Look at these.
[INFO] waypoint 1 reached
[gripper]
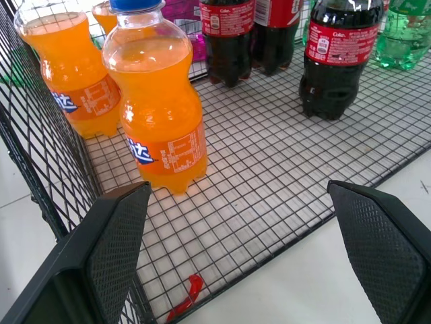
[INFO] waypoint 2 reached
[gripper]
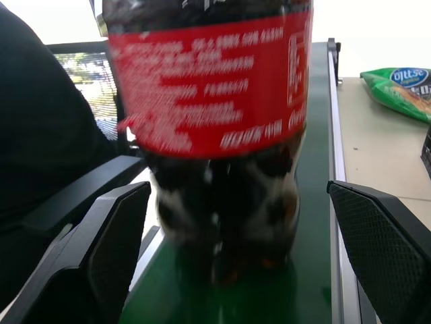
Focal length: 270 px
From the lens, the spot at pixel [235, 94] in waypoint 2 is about 0.07 m away.
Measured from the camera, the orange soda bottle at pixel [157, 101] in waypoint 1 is 0.17 m away.
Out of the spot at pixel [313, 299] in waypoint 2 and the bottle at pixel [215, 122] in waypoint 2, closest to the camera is the bottle at pixel [215, 122] in waypoint 2.
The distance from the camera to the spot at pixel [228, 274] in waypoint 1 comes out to 0.19 m.
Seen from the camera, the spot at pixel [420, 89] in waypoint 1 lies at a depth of 0.33 m.
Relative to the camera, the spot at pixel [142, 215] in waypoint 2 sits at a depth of 0.09 m.
